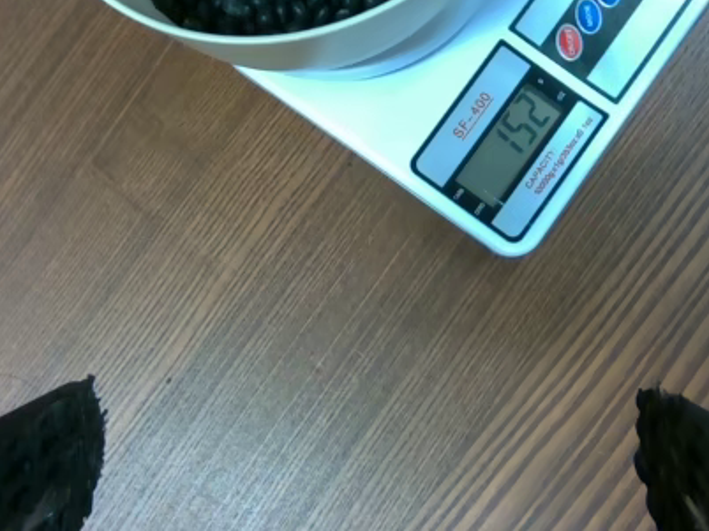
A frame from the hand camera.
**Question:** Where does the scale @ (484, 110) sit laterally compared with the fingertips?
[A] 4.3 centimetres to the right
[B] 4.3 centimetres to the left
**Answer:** [A] 4.3 centimetres to the right

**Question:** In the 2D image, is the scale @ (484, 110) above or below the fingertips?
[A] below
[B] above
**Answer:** [B] above

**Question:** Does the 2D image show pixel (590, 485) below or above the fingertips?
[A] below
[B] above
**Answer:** [A] below

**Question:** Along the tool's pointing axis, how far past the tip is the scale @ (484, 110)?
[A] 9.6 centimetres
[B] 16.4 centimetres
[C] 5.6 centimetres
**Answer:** [B] 16.4 centimetres

